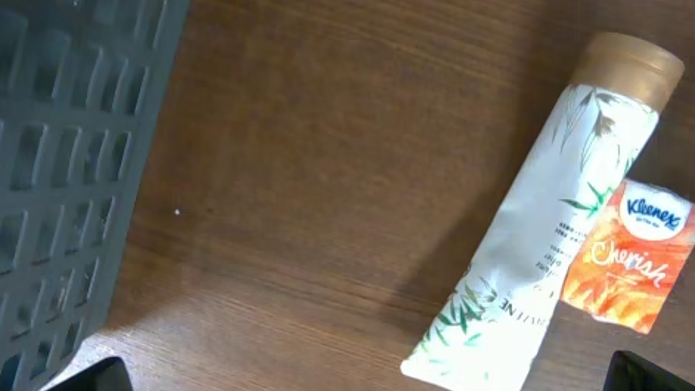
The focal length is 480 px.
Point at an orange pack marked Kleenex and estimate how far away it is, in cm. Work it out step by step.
Location: (627, 263)
Edge pixels: (599, 319), (666, 190)
Apparent size = √((666 - 599)² + (319 - 190)²) = 145 px
Actual size ≈ 7.8 cm
Distance = focal length × actual size / apparent size = 480 × 7.8 / 145 = 25.8 cm
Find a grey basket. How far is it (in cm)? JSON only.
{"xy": [40, 25], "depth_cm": 17.3}
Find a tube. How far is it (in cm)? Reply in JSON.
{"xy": [474, 356], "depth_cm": 26.4}
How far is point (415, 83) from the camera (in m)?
0.287
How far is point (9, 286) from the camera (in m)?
0.200
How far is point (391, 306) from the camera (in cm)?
29.7
